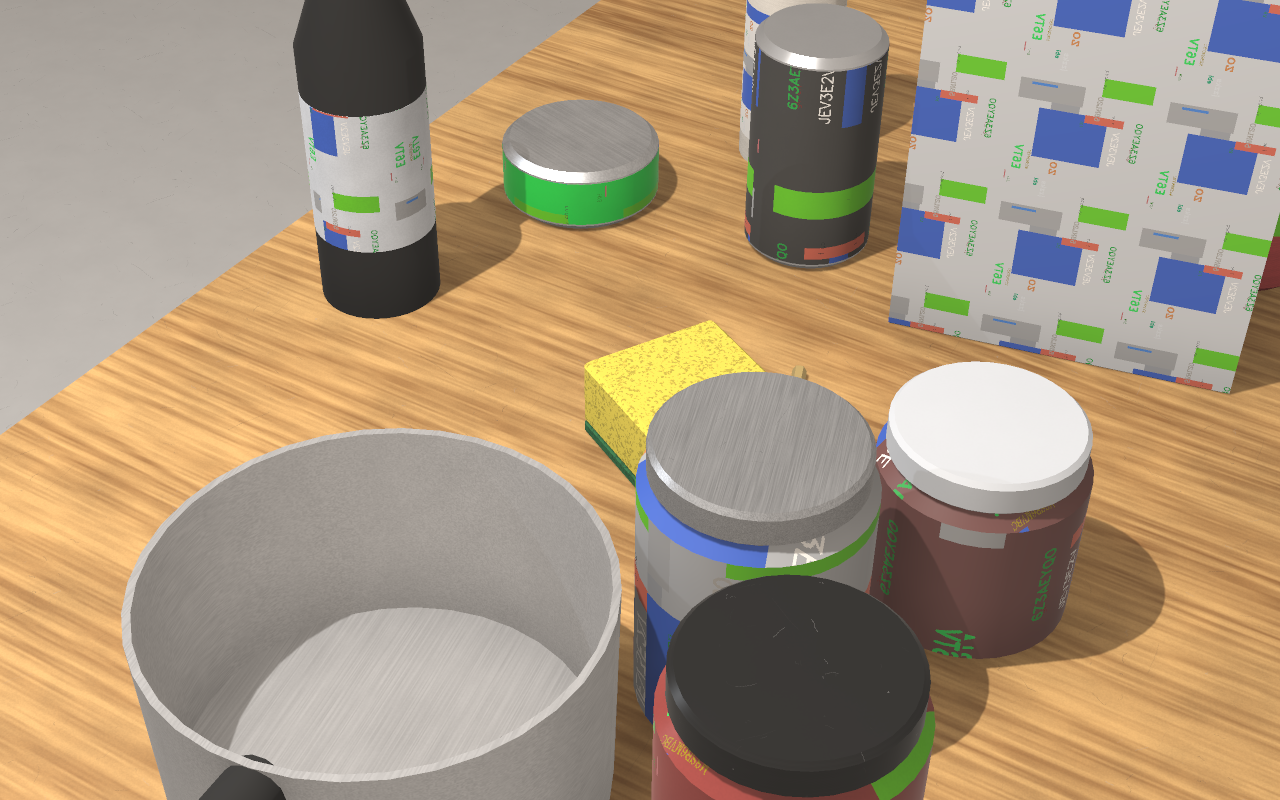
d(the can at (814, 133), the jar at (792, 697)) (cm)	43.2
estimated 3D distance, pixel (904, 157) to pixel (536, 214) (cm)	21.9
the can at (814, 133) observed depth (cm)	88.1
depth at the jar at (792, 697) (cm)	50.9
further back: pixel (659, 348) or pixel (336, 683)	pixel (659, 348)
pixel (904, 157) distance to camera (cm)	102.4
